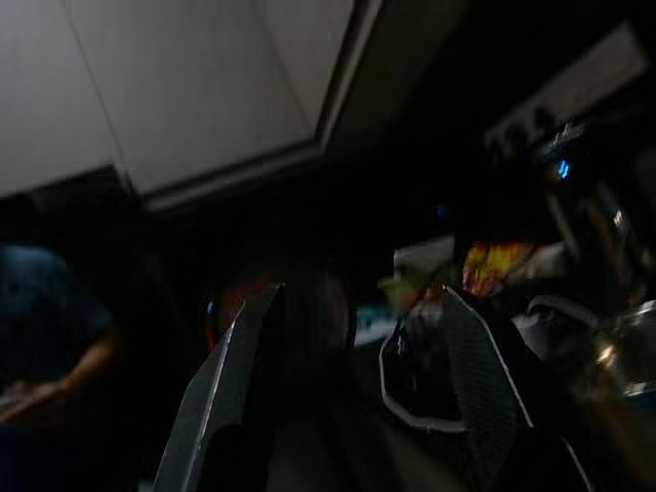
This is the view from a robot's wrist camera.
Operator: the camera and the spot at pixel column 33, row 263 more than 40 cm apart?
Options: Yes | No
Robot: Yes
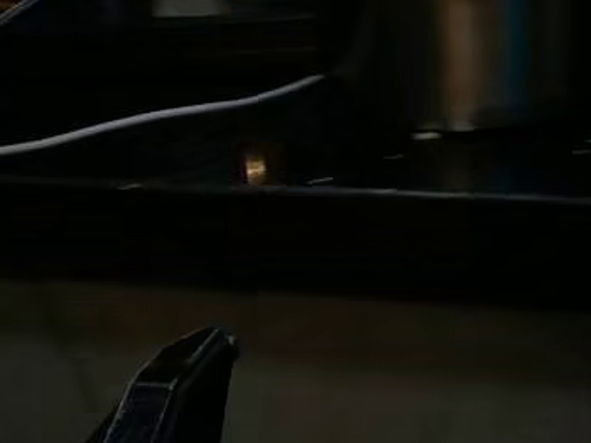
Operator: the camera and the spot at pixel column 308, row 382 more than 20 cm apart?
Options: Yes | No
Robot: Yes
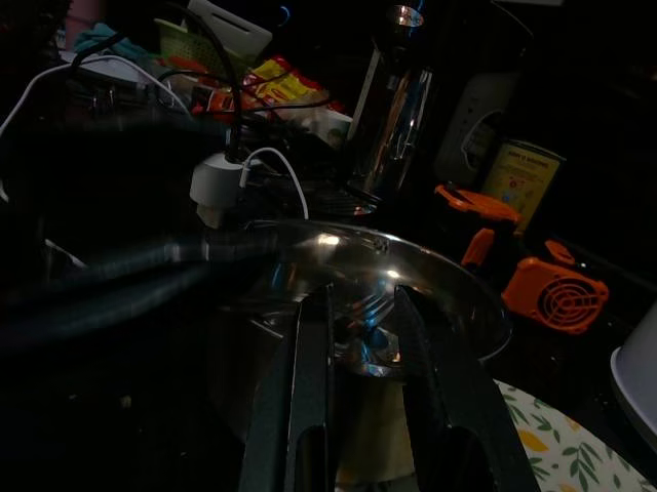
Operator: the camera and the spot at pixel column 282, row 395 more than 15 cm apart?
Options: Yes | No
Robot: No
